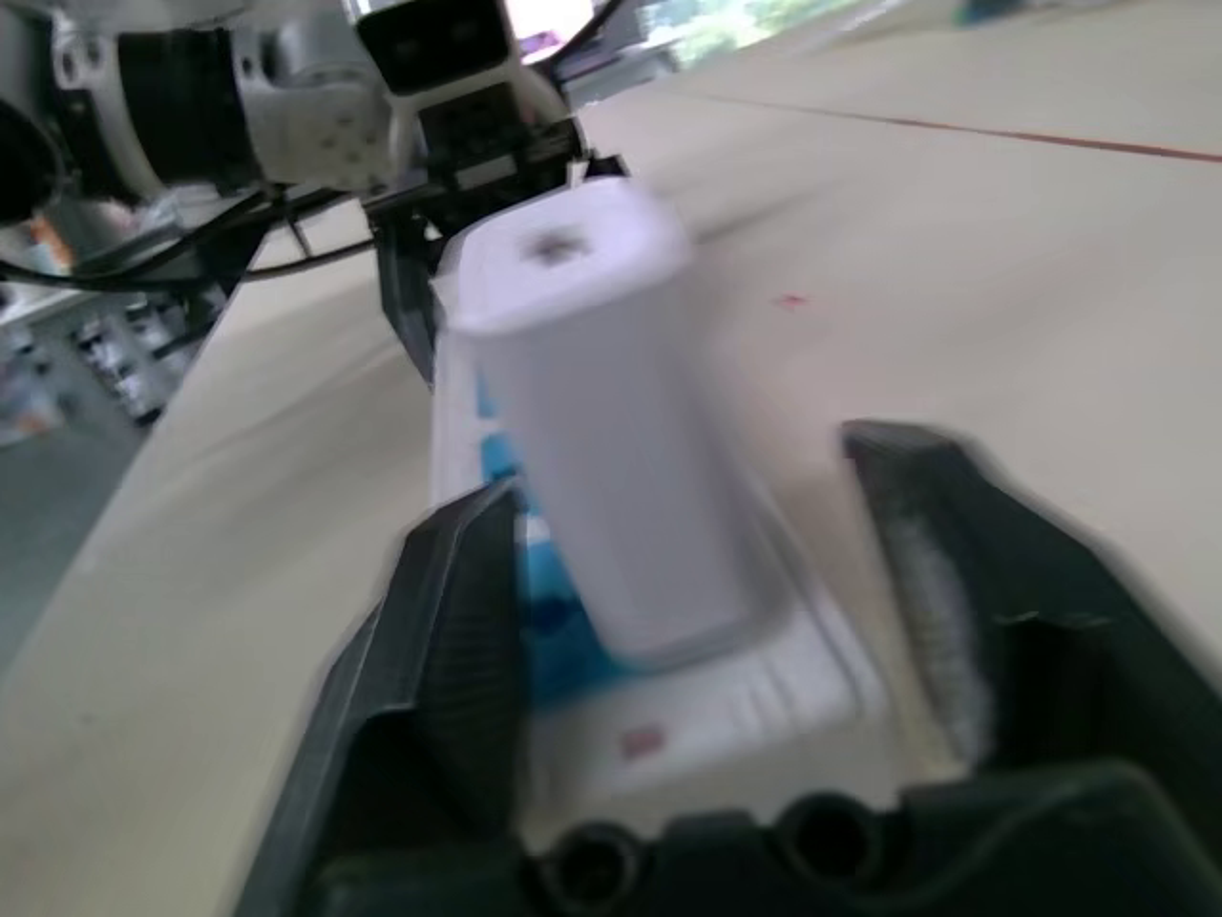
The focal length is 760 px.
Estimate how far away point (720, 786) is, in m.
0.081
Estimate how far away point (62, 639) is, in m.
0.222
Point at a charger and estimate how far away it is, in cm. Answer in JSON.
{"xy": [611, 438], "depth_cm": 8.0}
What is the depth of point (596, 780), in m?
0.084
